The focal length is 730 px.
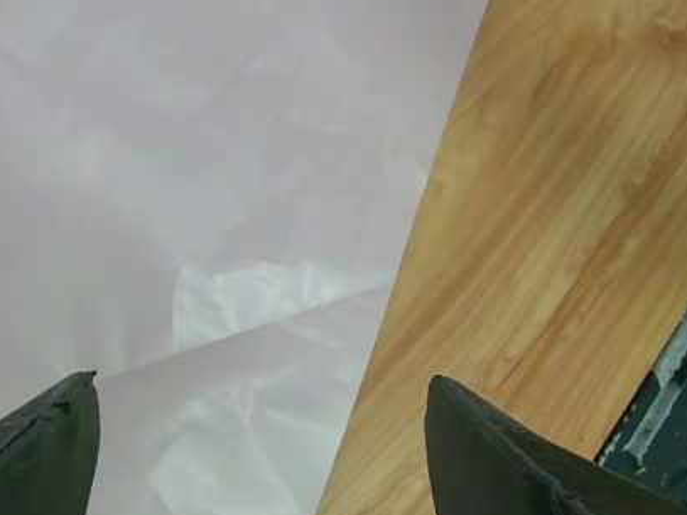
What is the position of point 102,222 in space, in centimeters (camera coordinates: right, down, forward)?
(-12.5, -1.8, 36.8)

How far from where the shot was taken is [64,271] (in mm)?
353

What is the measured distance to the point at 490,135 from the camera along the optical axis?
1.566 ft

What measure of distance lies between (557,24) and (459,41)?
8.3 centimetres

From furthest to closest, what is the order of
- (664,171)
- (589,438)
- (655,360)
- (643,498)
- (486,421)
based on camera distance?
(664,171)
(655,360)
(589,438)
(486,421)
(643,498)

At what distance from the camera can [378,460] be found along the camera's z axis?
0.378 metres

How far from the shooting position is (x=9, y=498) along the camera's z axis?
8.9 centimetres

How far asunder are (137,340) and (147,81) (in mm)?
148

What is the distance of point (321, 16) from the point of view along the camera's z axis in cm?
46.2

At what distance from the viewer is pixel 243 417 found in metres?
0.361

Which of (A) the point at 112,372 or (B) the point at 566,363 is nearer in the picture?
(A) the point at 112,372

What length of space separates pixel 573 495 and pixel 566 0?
0.514 m

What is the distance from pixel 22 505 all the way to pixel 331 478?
0.934 ft

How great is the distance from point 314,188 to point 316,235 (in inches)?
1.14

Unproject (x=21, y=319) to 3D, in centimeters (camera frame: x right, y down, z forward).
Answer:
(-15.6, 3.0, 33.8)

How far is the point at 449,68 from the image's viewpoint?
0.483 m

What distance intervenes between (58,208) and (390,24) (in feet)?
0.797

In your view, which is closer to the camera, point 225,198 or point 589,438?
point 225,198

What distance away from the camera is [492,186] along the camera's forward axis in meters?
0.464

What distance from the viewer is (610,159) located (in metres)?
0.506

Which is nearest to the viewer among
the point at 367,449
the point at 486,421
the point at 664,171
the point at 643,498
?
the point at 643,498

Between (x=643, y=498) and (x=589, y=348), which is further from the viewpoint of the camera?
(x=589, y=348)

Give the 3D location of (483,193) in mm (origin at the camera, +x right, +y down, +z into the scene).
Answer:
(84, -38, 460)
